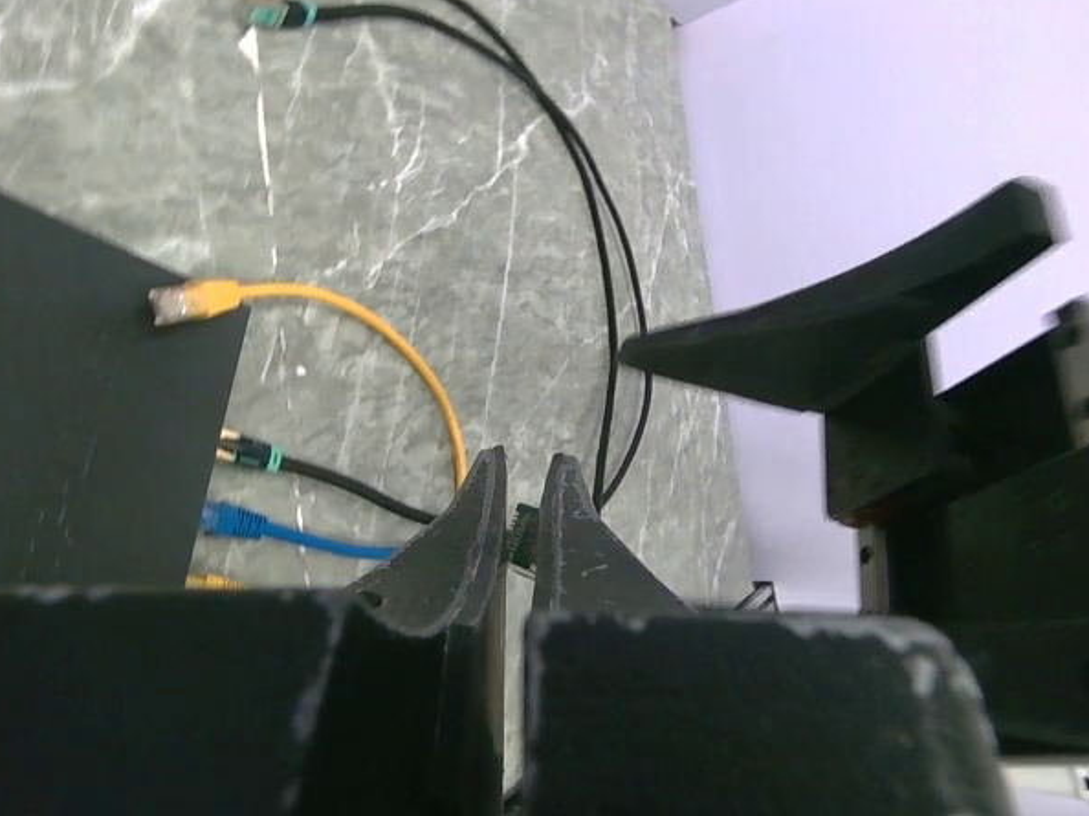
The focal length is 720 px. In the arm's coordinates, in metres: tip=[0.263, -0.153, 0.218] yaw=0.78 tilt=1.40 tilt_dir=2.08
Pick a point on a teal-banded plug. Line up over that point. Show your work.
Teal-banded plug: pixel (275, 13)
Going straight down, the gripper lands at: (106, 531)
Offset right in the picture ~ 0.025 m
Offset up in the picture ~ 0.267 m
Picture right, in the arm's axes = (cos(yaw), sin(yaw)) = (cos(0.78), sin(0.78)) = (0.711, 0.703)
Picture up, in the arm's axes = (-sin(yaw), cos(yaw)) = (-0.703, 0.711)
Move = offset right * picture right + offset up * picture up = 0.025 * (0.711, 0.703) + 0.267 * (-0.703, 0.711) = (-0.170, 0.207) m
Target = tip + move = (0.263, -0.153) + (-0.170, 0.207) = (0.093, 0.054) m
Distance to move = sqrt((-0.170)**2 + 0.207**2) = 0.268 m
Lined up already (within 0.02 m)? 0.268 >= 0.02, so no
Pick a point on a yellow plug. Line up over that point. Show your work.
Yellow plug: pixel (193, 301)
Going straight down, the gripper lands at: (106, 531)
Offset right in the picture ~ 0.000 m
Offset up in the picture ~ 0.081 m
Picture right, in the arm's axes = (cos(yaw), sin(yaw)) = (cos(0.78), sin(0.78)) = (0.711, 0.703)
Picture up, in the arm's axes = (-sin(yaw), cos(yaw)) = (-0.703, 0.711)
Move = offset right * picture right + offset up * picture up = 0.000 * (0.711, 0.703) + 0.081 * (-0.703, 0.711) = (-0.057, 0.058) m
Target = tip + move = (0.263, -0.153) + (-0.057, 0.058) = (0.206, -0.095) m
Distance to move = sqrt((-0.057)**2 + 0.058**2) = 0.081 m
Lined up already (within 0.02 m)? 0.081 >= 0.02, so no
